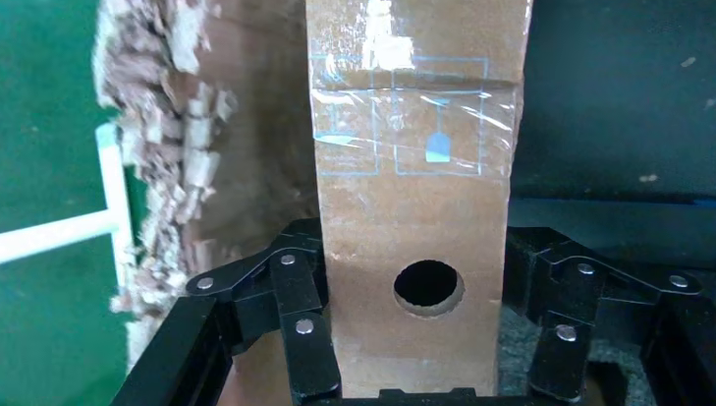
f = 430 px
**Question:** What distance separates the surface at (407, 14) from the box at pixel (414, 152)?
**Answer:** ~4 cm

**Question:** Along the viewing direction, how far away is the box at pixel (414, 152)?
**Answer:** Estimated at 12 cm.

**Question:** Measured from the camera, is the surface at (135, 43) farther than the surface at (538, 402)? Write 1 for yes and 0 for no.
**Answer:** 1

**Question:** 70 cm: is the surface at (605, 38) farther than that from the camera? Write 1 for yes and 0 for no.
**Answer:** 0

**Question:** Say the depth of the surface at (407, 14).
**Answer:** Depth: 11 cm.

**Question:** How far off is the surface at (182, 386) from whoever took this picture?
**Answer:** About 9 cm.

